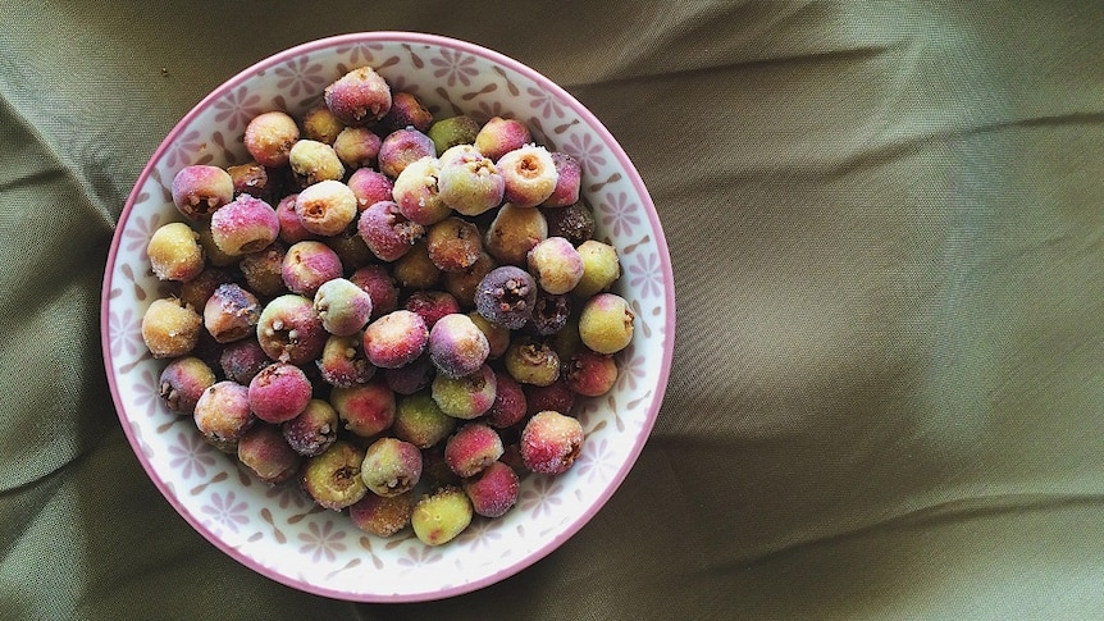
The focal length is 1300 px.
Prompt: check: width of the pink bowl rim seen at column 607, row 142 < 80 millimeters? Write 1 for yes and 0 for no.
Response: 0

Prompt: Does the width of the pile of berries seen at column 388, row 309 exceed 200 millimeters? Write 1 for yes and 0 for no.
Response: 0

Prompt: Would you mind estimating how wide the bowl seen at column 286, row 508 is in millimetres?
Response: Approximately 141 millimeters.

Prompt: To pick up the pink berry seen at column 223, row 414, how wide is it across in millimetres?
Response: Somewhere near 16 millimeters.

